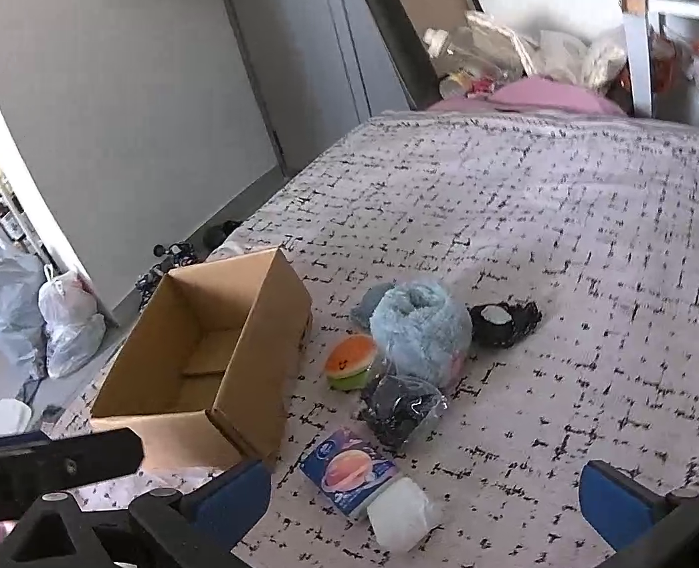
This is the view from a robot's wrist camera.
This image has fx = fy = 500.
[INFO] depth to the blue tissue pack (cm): 33.8
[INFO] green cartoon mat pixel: can't see any green cartoon mat
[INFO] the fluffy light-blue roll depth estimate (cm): 37.8
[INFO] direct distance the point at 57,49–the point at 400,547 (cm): 152.1
